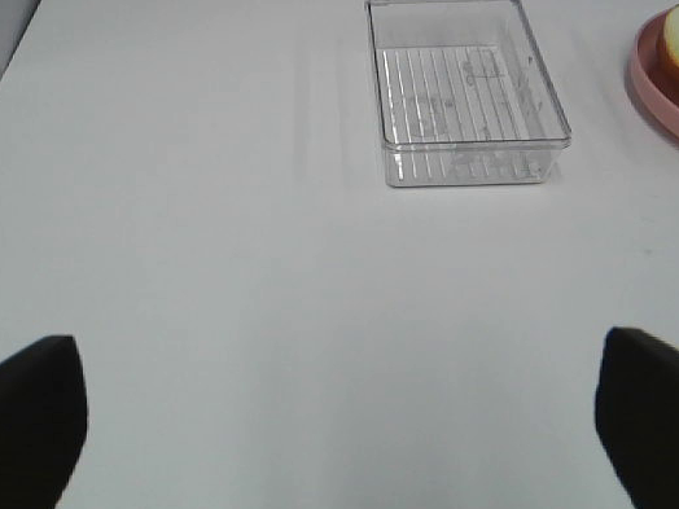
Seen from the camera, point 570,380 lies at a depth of 38.8 centimetres.
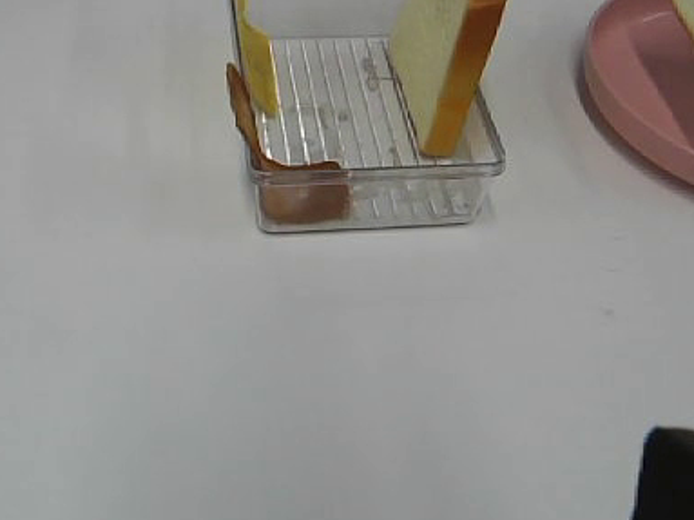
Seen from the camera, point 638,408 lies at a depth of 43.2 centimetres.
